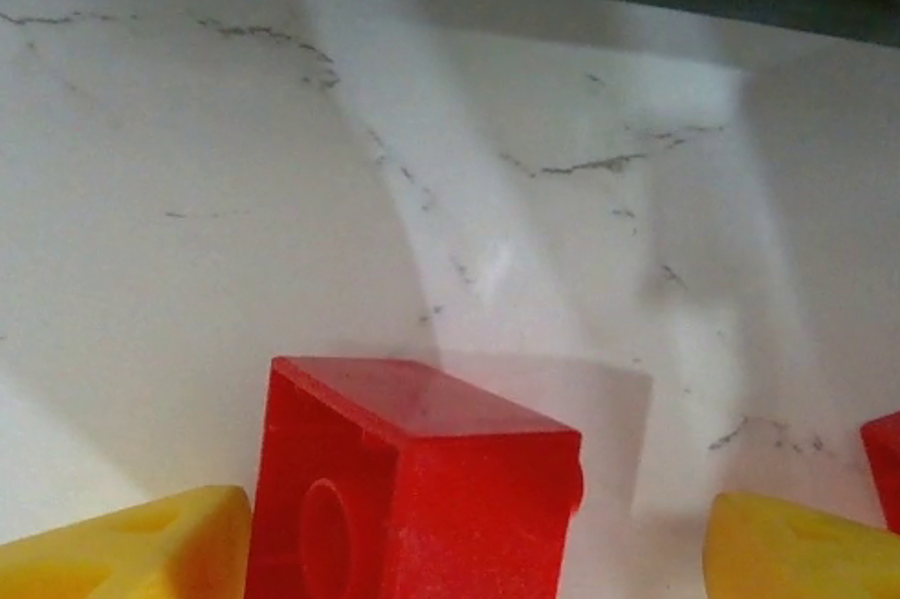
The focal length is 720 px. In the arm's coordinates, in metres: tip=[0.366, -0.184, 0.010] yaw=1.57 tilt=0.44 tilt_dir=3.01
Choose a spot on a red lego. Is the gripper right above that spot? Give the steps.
Red lego: at (413, 565)
Going straight down, the gripper lands at: (481, 528)
Gap right in the picture ≈ -0.008 m
Gap up in the picture ≈ 0.007 m, ignoring height (the point only appears below the landing spot because of the viewpoint)
Picture right, in the arm's axes = (cos(yaw), sin(yaw)) = (cos(1.57), sin(1.57)) = (0.001, 1.000)
Picture up, in the arm's axes = (-sin(yaw), cos(yaw)) = (-1.000, 0.001)
Move = gap right × picture right + gap up × picture up = -0.008 × (0.001, 1.000) + 0.007 × (-1.000, 0.001) = (-0.007, -0.008) m
New position = tip + move = (0.366, -0.184) + (-0.007, -0.008) = (0.359, -0.192) m
Distance to move = √((-0.007)² + (-0.008)²) = 0.011 m
Lined up (within 0.02 m)? 0.011 < 0.02, so yes
